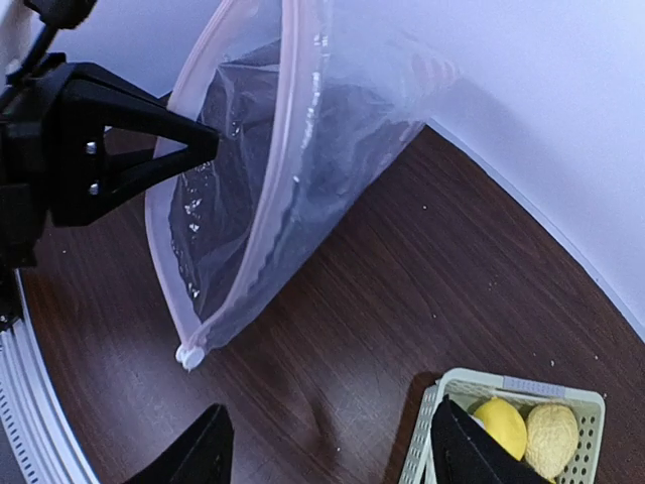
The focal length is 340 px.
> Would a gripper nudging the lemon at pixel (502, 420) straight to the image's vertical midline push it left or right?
left
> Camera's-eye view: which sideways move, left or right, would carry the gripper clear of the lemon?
left
